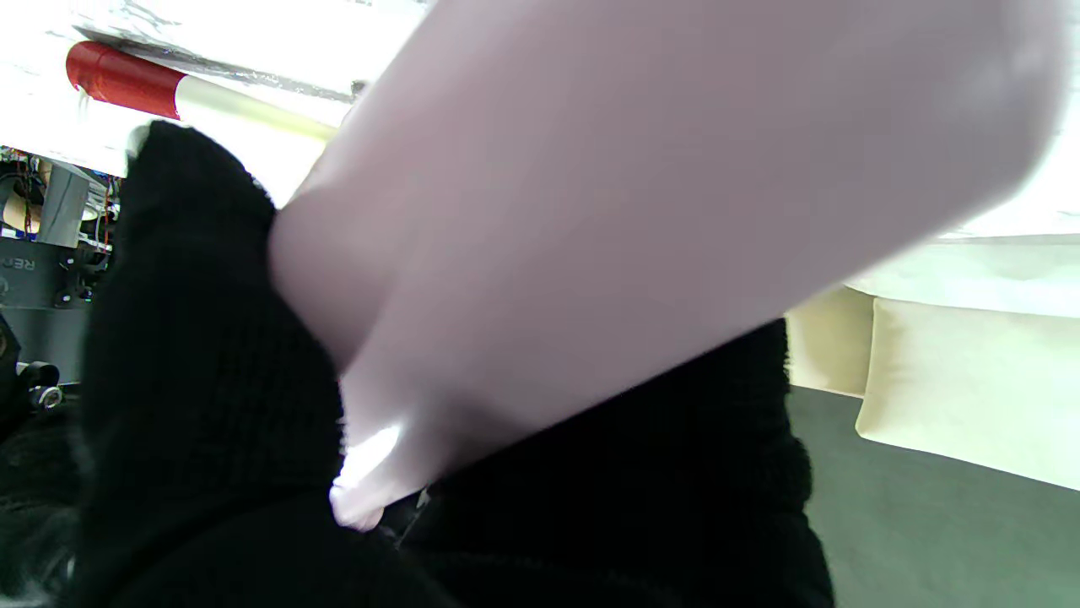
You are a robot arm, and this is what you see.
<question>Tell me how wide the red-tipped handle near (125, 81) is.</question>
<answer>roughly 3.2 centimetres</answer>
